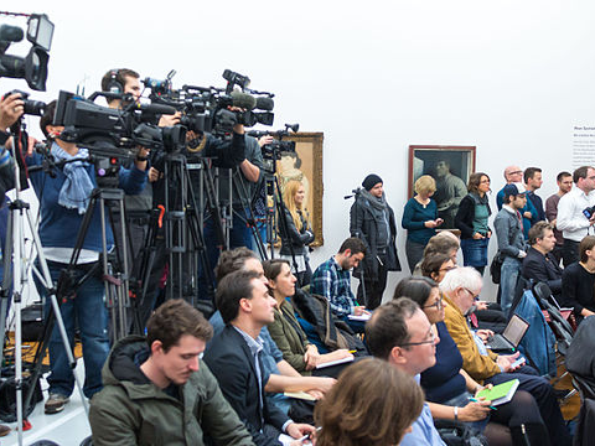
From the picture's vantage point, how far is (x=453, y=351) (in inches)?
118

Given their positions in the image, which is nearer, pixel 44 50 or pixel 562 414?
pixel 44 50

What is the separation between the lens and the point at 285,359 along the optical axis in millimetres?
3039

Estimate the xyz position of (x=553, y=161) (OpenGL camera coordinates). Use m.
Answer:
(3.30, 0.79, -7.95)

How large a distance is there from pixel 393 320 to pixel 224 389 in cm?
71

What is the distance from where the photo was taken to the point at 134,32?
6139 millimetres

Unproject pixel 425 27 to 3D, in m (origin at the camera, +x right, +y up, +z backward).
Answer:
(1.55, 2.36, -7.43)

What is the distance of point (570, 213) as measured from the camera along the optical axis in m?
7.06

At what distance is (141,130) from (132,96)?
1.00 ft

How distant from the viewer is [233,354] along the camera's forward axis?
2.43 meters

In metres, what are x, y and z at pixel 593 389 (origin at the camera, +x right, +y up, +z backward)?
(1.41, -0.80, -2.95)

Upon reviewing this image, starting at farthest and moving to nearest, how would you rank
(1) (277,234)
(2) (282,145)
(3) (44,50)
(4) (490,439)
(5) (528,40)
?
(5) (528,40) → (1) (277,234) → (2) (282,145) → (4) (490,439) → (3) (44,50)

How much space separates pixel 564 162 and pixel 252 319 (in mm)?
6626

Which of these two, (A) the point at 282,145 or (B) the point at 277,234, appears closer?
(A) the point at 282,145

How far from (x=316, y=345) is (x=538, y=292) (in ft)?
5.97

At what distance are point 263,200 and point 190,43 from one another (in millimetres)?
2361

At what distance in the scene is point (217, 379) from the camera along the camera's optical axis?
241cm

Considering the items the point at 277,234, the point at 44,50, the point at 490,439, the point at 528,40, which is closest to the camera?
the point at 44,50

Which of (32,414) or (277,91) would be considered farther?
(277,91)

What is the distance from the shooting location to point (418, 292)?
9.71 ft

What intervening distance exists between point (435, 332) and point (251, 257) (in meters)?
1.04

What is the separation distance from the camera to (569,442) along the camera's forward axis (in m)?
3.32

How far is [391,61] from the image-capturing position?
24.0ft
